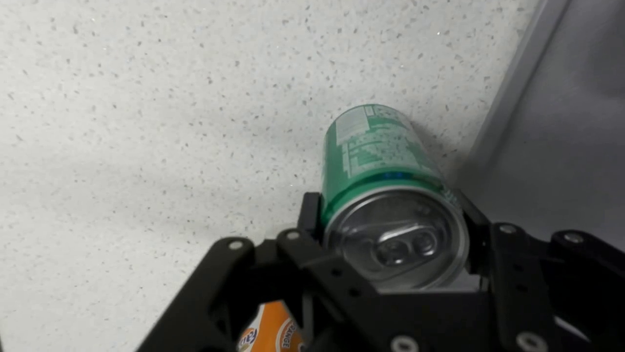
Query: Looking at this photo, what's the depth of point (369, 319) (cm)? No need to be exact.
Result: roughly 8 cm
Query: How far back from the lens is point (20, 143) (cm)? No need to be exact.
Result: roughly 24 cm
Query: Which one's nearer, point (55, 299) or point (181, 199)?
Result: point (181, 199)
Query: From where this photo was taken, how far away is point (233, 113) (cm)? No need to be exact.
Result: roughly 22 cm
